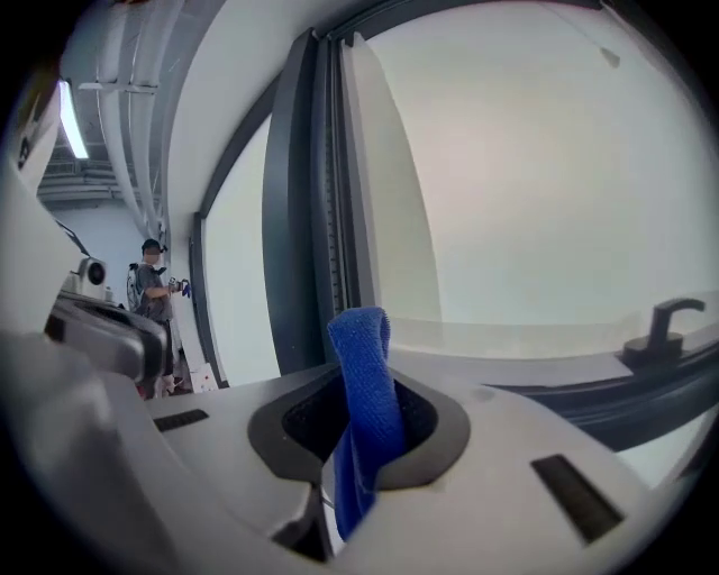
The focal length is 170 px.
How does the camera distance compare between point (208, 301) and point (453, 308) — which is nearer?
point (453, 308)

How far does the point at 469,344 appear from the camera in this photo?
186 mm

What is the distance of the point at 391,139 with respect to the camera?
21.7 cm

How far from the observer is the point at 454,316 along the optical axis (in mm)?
195

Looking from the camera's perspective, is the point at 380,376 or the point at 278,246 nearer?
the point at 380,376

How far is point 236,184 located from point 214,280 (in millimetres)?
685

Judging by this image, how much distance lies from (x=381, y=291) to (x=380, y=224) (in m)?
0.10

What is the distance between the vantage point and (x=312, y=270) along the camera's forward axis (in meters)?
0.20

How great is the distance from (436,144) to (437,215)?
10.5cm

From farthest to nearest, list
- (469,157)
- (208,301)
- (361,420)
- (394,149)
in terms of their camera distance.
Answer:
1. (208,301)
2. (394,149)
3. (469,157)
4. (361,420)

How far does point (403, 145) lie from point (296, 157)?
156 mm

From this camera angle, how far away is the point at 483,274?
0.569 feet

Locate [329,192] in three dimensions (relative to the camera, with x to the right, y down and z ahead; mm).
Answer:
(-40, -111, 194)

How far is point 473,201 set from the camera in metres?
0.17

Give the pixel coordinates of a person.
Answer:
[152, 286]

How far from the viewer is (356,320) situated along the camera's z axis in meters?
0.08

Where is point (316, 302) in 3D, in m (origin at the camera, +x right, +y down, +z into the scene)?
(-0.057, 0.025, 0.206)

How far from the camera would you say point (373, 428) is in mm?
63
